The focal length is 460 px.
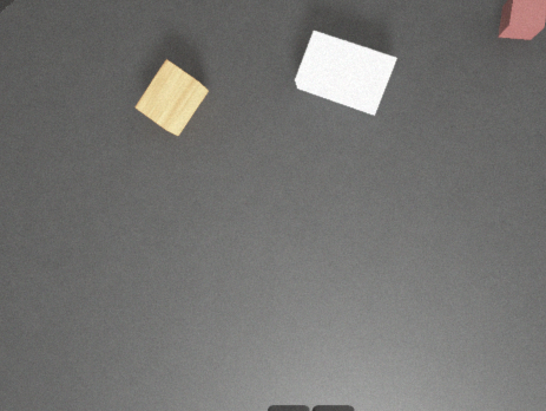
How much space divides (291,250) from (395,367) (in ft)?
0.41

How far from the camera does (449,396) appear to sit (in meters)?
0.36

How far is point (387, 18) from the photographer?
0.37 m

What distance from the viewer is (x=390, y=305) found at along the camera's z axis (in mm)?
366

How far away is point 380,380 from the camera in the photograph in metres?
0.37

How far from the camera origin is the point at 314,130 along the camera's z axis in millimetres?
376

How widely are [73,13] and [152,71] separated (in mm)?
91

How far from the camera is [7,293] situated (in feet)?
1.35

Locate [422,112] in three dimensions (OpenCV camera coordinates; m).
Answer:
(0.118, -0.073, 0.365)

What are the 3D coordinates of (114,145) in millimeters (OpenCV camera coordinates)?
(-138, -52, 400)

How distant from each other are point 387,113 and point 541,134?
0.381 ft

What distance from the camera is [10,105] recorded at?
414 millimetres

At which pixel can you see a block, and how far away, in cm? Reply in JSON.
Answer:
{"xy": [344, 72], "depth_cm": 34.7}

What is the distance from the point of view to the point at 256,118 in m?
0.38

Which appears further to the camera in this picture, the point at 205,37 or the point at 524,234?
the point at 205,37

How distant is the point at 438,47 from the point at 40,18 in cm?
34.3
